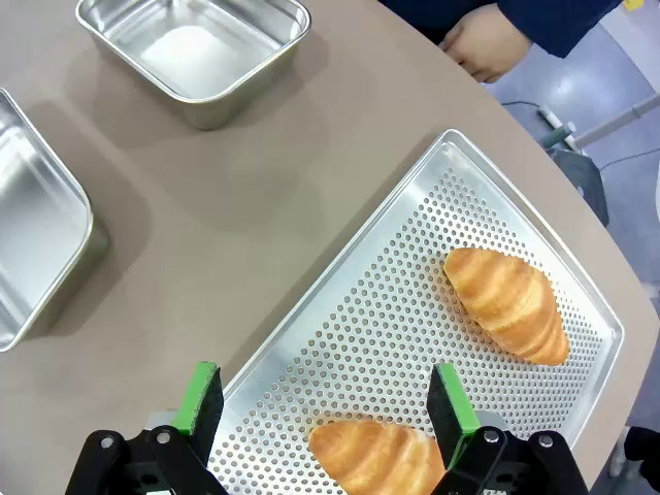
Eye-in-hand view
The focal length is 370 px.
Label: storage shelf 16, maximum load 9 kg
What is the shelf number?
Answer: Shelf 16
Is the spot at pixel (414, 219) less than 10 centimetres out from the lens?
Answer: no
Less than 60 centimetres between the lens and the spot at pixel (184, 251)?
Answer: yes
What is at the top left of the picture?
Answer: It is an empty, shiny metal pan with rounded corners.
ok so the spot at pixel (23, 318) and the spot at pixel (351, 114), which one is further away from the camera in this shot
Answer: the spot at pixel (351, 114)
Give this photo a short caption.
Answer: Robot gripper reaching for a pastry
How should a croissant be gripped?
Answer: Hold it gently by its sides so it doesn't get crushed.
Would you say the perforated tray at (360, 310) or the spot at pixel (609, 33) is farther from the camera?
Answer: the spot at pixel (609, 33)
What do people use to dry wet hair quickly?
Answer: A hair dryer
